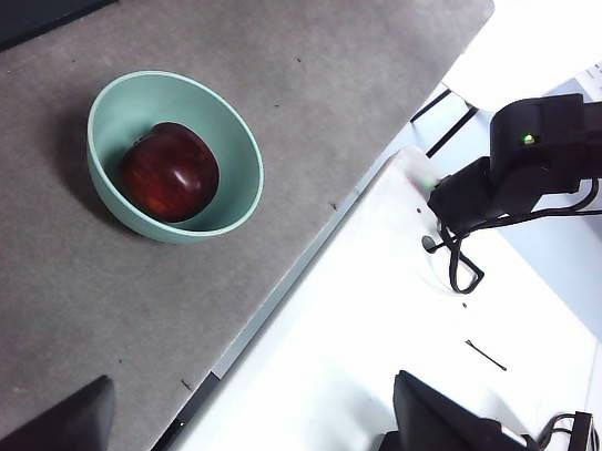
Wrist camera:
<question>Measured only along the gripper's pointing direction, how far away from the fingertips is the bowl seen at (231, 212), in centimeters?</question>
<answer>23.8 cm.</answer>
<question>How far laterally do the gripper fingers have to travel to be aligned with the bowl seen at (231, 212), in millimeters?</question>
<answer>Left by 18 mm.</answer>
